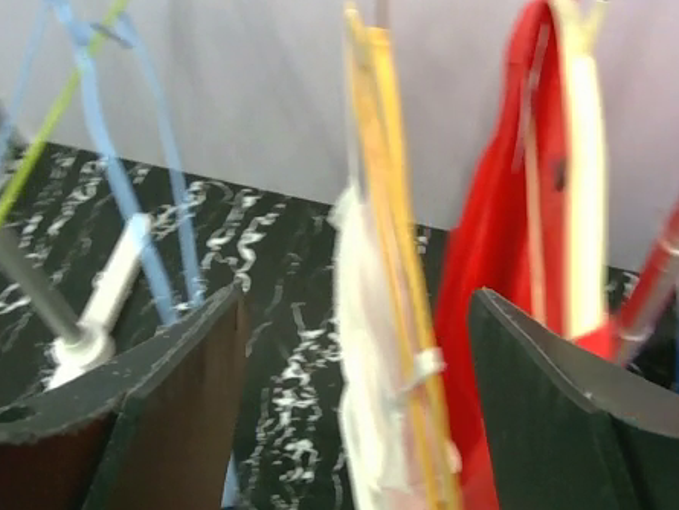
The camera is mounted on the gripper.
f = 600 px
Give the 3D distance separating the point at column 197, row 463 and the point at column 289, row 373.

About 0.576 m.

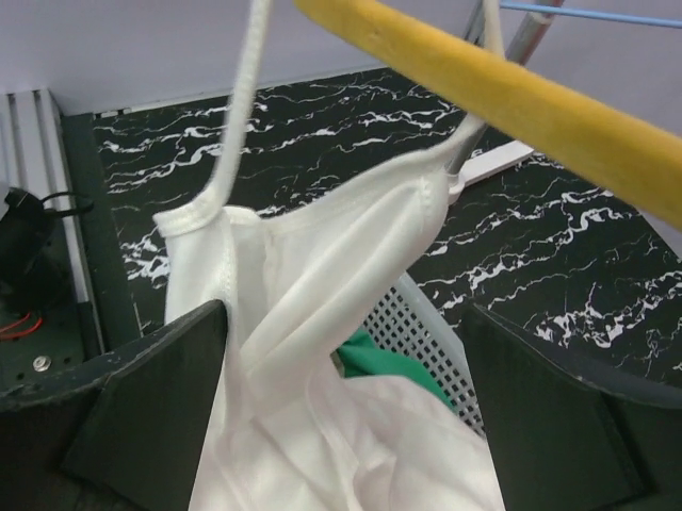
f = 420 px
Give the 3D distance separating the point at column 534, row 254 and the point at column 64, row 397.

About 0.576 m.

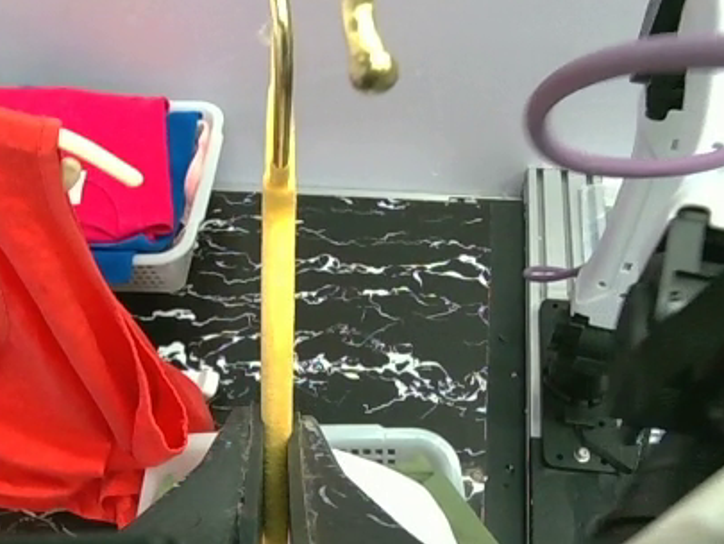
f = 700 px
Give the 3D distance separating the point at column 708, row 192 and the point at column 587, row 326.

About 0.332 m.

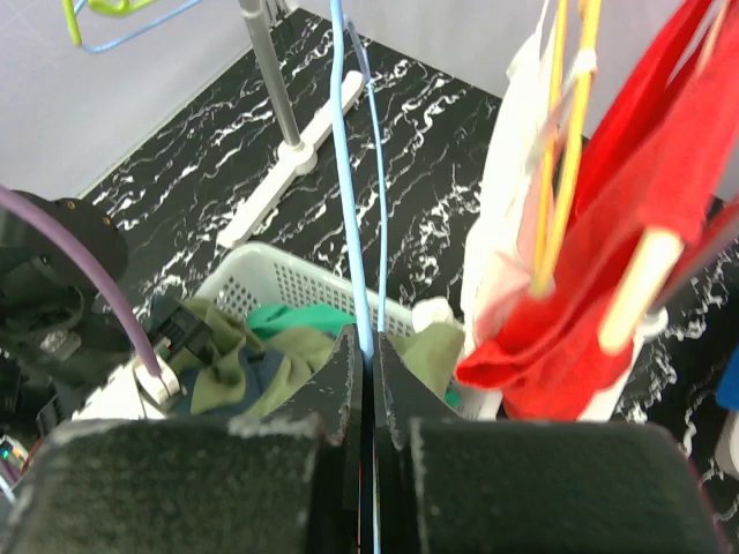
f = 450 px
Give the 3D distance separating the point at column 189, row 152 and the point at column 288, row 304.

About 0.344 m.

